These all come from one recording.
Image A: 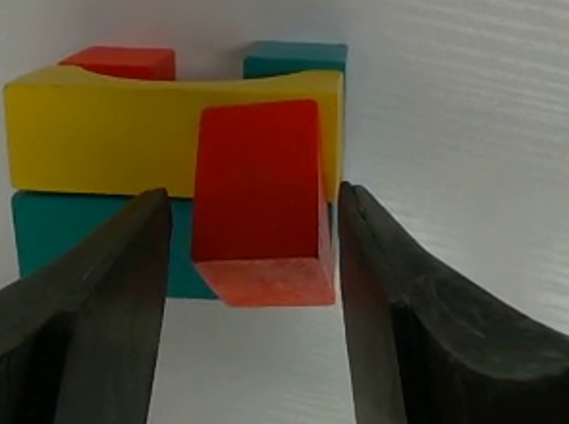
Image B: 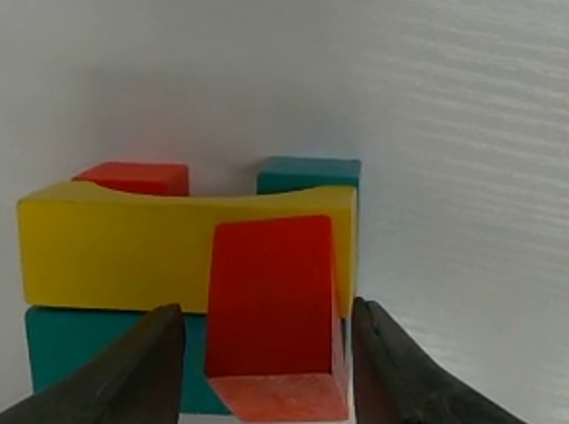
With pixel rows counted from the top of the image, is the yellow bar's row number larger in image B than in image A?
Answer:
yes
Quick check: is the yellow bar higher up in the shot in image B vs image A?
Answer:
no
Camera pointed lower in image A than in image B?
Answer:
yes
